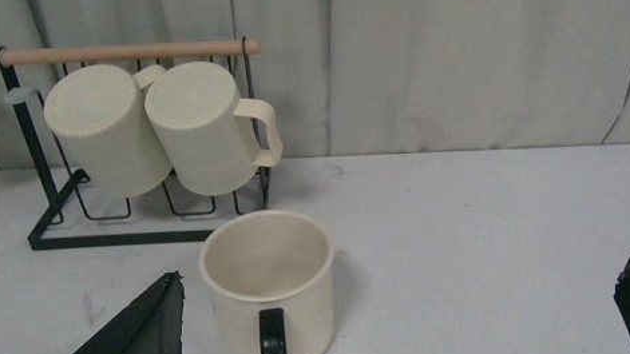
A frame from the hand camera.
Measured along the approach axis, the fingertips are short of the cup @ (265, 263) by 260 mm.
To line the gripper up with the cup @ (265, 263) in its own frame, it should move 68 mm left and 228 mm down.
